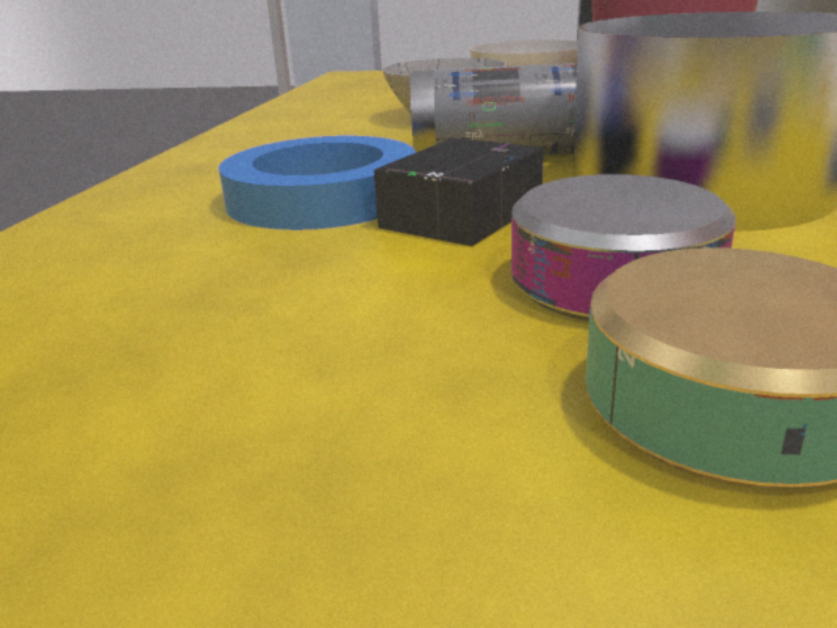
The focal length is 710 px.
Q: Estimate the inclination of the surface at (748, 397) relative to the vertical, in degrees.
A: Approx. 2 degrees
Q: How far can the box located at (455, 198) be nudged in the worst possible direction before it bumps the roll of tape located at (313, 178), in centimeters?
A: Approx. 0.7cm
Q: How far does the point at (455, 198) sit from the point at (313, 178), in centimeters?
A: Approx. 8.4cm
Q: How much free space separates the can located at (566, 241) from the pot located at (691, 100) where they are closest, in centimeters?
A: Approx. 3.2cm
